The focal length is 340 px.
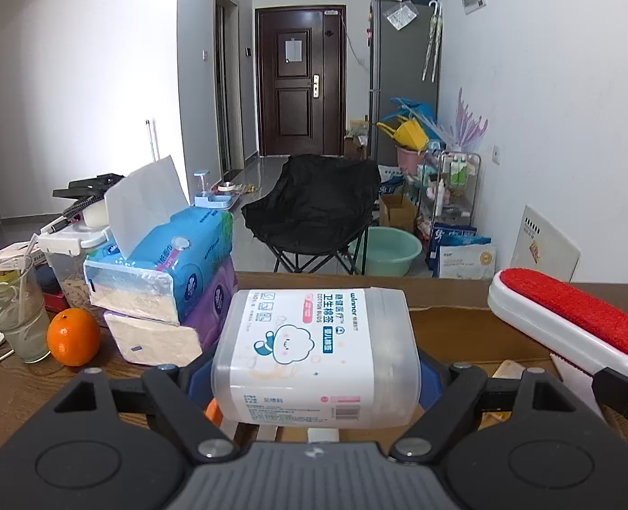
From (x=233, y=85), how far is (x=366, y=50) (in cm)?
174.8

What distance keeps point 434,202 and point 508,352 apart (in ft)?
5.59

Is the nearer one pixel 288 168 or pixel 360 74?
pixel 288 168

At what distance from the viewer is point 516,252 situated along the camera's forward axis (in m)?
1.28

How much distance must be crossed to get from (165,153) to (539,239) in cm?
249.3

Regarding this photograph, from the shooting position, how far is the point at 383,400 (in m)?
0.11

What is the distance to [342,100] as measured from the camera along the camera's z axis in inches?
161.06

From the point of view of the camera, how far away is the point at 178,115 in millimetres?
2225

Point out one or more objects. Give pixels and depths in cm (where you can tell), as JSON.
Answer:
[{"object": "glass", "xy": [15, 313]}, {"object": "black chair", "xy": [313, 209], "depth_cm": 156.2}, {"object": "lint brush", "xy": [576, 322], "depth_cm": 14.0}, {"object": "cardboard box", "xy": [467, 331], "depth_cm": 28.1}]

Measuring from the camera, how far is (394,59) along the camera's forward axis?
7.741 feet

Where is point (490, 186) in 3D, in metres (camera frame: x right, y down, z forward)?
(0.925, -0.370, 1.586)

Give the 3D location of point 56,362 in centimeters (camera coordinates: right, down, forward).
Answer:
(-29.0, 11.8, 28.4)

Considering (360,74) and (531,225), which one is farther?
(360,74)

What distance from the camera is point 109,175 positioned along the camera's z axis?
287mm

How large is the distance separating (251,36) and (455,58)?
2.88m

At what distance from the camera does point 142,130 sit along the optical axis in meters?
2.27

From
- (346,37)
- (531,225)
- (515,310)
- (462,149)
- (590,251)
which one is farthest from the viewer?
(346,37)

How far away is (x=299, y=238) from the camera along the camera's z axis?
4.544 feet
